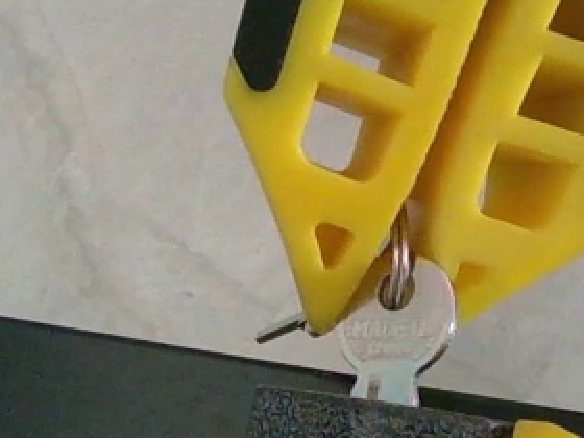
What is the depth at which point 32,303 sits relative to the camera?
317mm

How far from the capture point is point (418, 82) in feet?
0.30

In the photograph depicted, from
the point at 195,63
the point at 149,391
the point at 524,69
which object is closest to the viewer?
the point at 524,69

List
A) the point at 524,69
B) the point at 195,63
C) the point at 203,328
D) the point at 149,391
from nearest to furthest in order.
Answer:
the point at 524,69 → the point at 149,391 → the point at 203,328 → the point at 195,63

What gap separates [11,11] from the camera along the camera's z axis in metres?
0.38

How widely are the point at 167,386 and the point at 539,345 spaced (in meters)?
0.20

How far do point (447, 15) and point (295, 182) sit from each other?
0.03m

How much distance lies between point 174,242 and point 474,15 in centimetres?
24.3

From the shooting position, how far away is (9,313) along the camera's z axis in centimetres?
31.6

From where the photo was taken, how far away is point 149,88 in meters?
0.35

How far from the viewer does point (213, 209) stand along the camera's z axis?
325 mm

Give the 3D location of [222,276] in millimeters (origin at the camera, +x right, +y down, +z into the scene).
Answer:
(-26, 21, 312)

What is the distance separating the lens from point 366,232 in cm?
10.0

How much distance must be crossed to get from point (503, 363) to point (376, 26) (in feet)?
0.70

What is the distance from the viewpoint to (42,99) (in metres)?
0.36

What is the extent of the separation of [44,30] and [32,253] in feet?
0.36

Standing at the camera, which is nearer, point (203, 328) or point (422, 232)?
point (422, 232)

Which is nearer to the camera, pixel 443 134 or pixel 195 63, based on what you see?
pixel 443 134

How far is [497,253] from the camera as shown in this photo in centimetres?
10.1

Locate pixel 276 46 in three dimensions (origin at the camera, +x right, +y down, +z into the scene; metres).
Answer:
(-0.002, -0.019, 0.091)

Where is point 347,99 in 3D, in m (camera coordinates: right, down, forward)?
(0.007, -0.014, 0.095)
